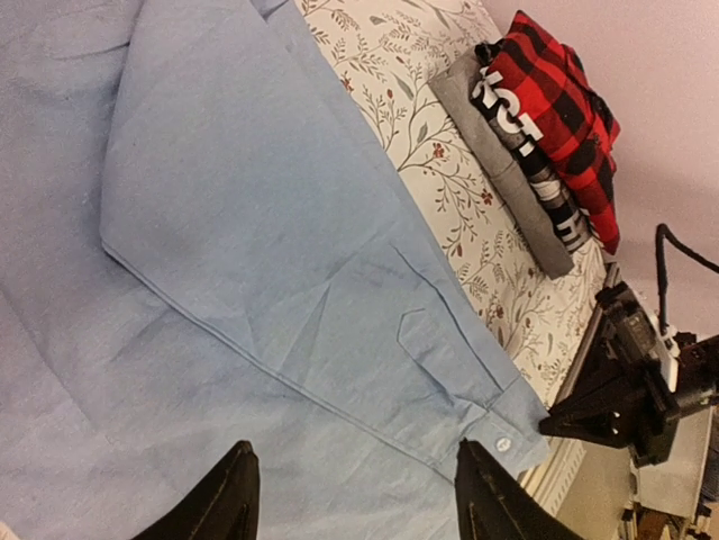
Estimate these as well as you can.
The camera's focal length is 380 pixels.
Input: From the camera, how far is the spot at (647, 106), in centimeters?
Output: 43.0 cm
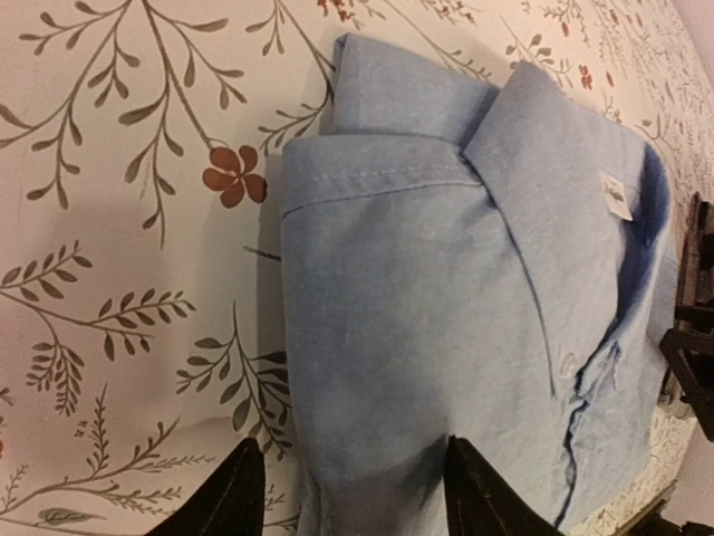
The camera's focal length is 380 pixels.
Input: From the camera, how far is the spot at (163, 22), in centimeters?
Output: 8.6 cm
